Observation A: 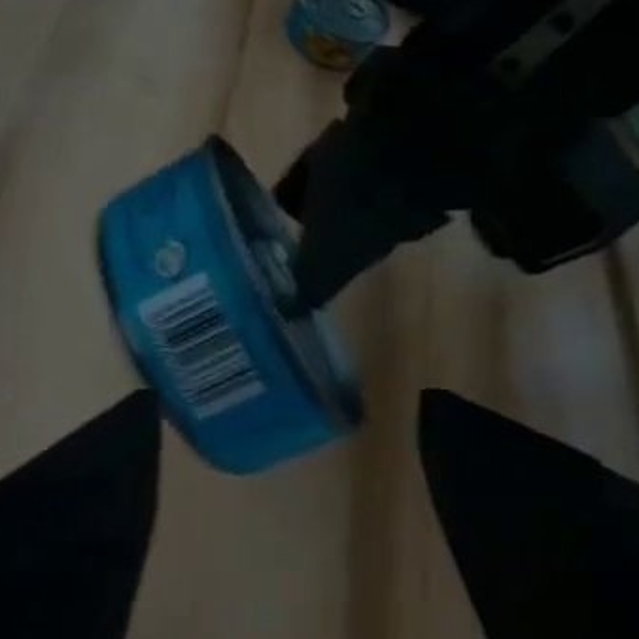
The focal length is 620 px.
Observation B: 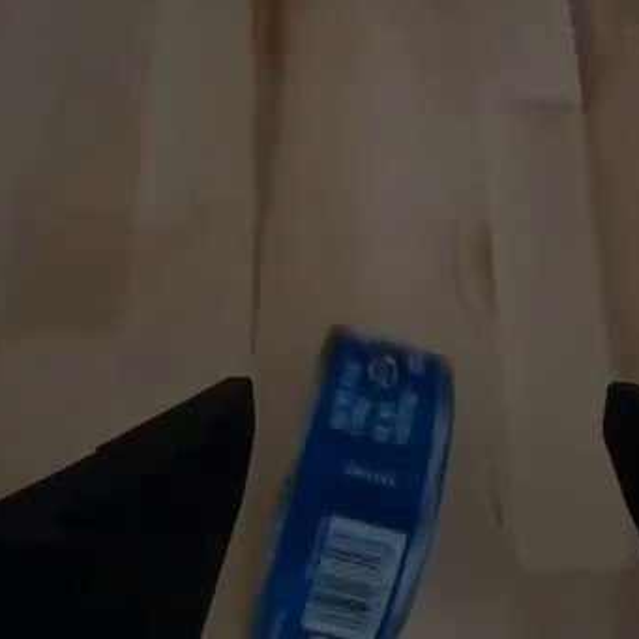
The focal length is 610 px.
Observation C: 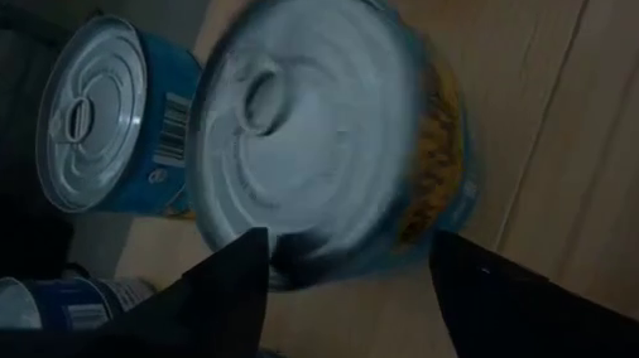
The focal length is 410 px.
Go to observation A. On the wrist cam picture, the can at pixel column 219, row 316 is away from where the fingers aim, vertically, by 0.9 centimetres up.
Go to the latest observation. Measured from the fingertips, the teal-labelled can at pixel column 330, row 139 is 3.1 centimetres away.
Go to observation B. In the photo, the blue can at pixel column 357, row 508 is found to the left of the gripper.
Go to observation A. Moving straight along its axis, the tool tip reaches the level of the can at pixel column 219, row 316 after 2.4 centimetres.
